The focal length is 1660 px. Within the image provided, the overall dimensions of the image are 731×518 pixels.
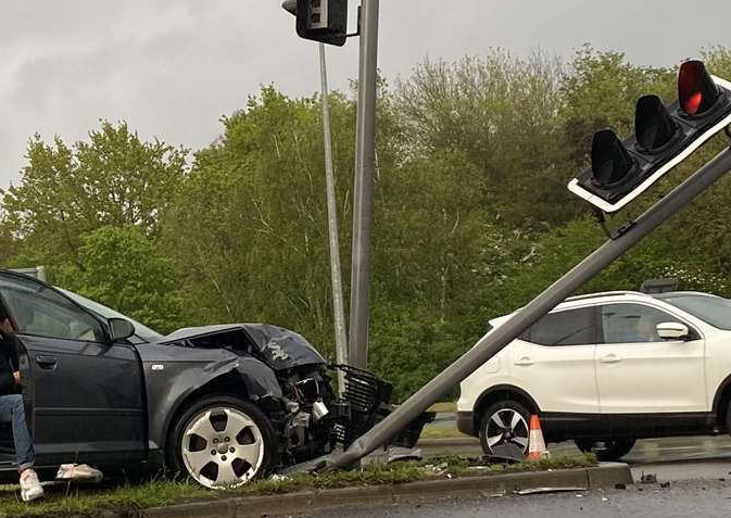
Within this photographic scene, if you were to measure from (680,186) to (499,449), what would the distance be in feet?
15.7

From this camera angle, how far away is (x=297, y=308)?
55.2 m

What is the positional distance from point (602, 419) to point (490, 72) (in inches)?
1964

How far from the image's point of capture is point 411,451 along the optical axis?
43.3 feet

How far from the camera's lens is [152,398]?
37.7ft

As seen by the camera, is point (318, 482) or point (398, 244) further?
point (398, 244)

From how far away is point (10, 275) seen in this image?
1128 centimetres

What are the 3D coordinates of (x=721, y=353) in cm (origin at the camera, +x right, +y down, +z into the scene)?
(327, 87, 1530)

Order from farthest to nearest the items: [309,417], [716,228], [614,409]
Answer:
1. [716,228]
2. [614,409]
3. [309,417]

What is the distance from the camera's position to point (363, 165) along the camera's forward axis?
12099 millimetres

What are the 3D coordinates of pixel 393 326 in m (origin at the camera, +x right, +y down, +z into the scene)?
(0.84, 2.00, 49.49)

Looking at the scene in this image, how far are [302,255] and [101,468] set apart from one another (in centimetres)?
4377

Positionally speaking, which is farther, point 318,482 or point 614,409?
point 614,409

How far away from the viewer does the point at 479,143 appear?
63.1 meters

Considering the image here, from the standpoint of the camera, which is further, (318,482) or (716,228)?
(716,228)

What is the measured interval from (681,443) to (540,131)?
43553 millimetres

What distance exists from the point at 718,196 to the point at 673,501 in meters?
41.4

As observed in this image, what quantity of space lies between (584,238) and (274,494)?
143 ft

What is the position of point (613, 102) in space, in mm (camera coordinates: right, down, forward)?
(9153, -5783, 61525)

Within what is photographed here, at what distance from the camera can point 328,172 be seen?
133 ft

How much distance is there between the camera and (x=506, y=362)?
54.3ft

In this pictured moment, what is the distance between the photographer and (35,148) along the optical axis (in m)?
75.7

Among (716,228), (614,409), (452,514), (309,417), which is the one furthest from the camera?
(716,228)
